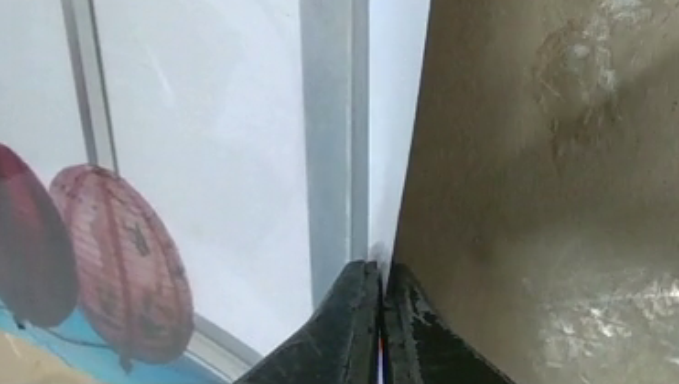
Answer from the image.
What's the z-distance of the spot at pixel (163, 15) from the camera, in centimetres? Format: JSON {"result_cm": 17.4}
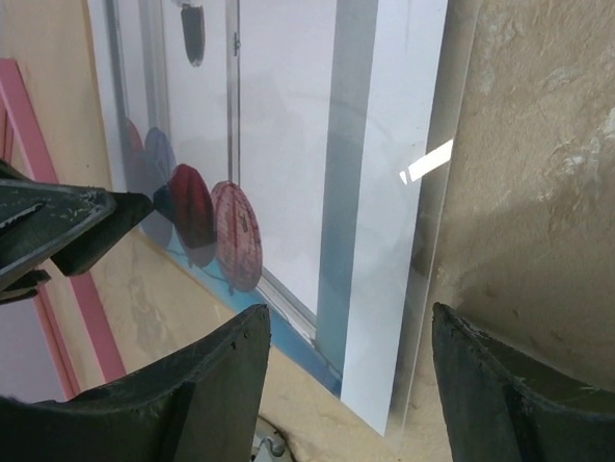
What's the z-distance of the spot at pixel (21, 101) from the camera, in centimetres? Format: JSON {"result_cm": 55.1}
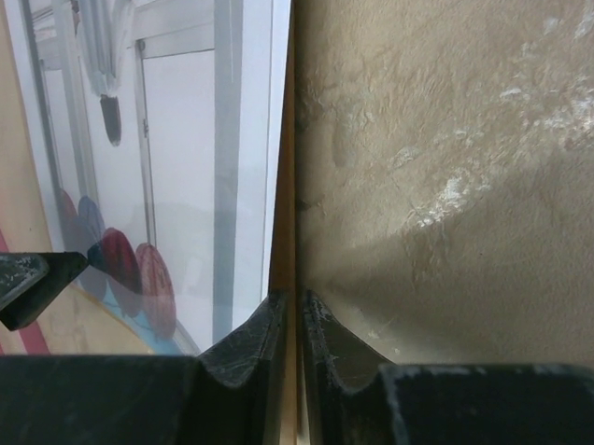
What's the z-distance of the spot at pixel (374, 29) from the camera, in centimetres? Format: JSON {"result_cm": 12.0}
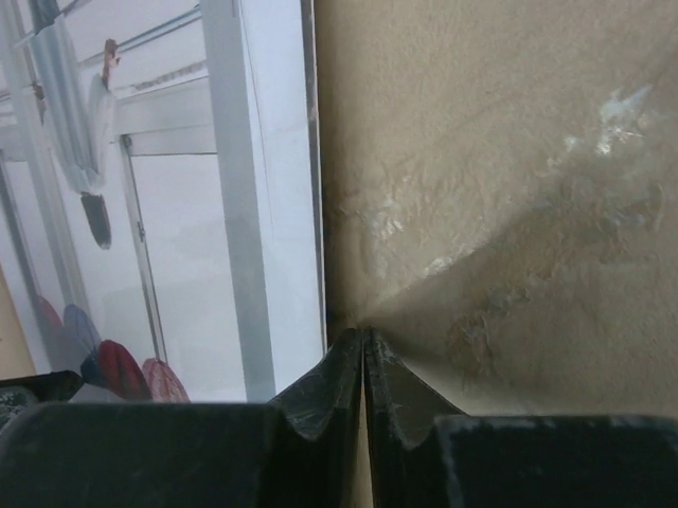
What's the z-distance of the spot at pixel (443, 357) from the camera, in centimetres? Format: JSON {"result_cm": 13.7}
